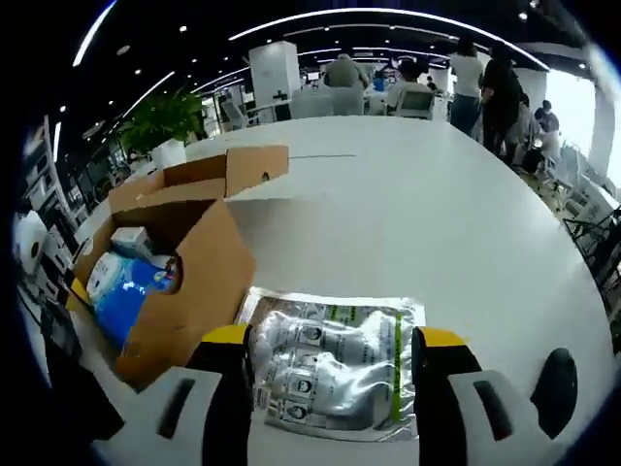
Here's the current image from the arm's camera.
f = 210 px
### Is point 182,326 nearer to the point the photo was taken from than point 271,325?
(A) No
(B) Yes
(B)

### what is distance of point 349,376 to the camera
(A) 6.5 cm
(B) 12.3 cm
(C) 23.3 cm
(B)

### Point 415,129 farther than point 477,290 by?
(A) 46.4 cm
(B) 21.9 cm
(A)

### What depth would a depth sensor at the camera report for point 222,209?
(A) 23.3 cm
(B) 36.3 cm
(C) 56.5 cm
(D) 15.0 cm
(D)

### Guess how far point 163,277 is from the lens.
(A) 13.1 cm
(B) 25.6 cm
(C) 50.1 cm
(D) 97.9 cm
(A)

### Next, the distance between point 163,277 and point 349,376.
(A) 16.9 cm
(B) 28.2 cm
(A)

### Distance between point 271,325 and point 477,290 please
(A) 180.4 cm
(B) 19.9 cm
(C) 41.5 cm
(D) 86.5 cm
(B)

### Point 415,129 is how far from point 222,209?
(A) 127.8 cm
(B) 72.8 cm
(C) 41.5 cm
(B)

